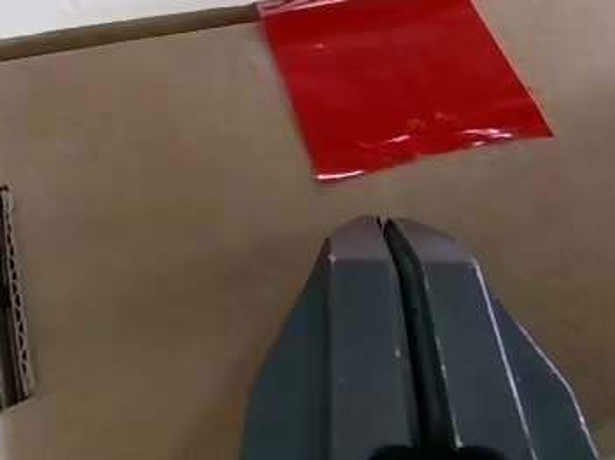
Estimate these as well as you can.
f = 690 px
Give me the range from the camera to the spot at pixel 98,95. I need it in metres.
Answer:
0.123 m
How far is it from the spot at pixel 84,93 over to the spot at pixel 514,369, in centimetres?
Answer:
9.2 cm
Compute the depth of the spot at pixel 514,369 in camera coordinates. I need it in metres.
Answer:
0.064 m
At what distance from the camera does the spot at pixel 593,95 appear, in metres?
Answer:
0.133 m
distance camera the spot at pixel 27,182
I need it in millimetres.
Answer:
112 mm
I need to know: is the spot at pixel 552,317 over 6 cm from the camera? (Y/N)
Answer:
Y
